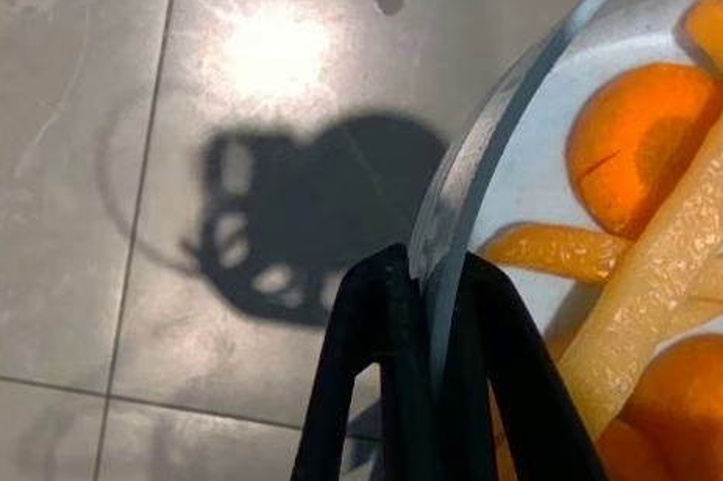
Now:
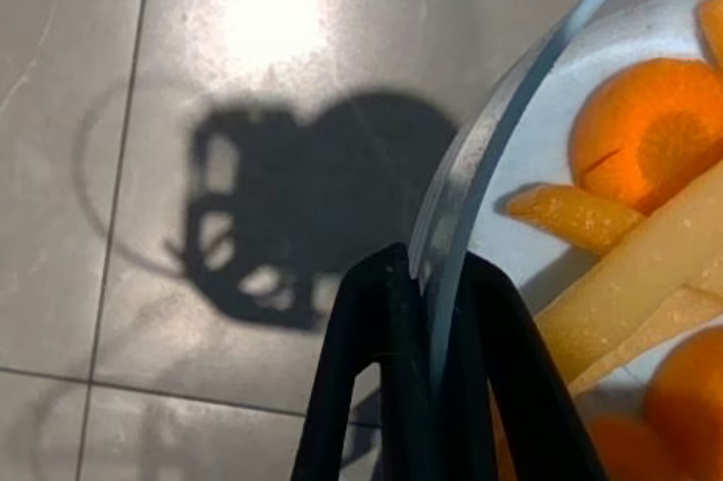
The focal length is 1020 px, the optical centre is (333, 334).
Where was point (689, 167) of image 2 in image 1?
moved
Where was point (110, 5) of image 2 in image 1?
[132, 52]
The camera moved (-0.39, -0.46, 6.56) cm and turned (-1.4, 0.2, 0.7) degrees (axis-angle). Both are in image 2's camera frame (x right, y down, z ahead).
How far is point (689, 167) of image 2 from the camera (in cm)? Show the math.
Same point in image 1: it moved, so can't triangulate
Estimated depth ≈ 15.4 cm
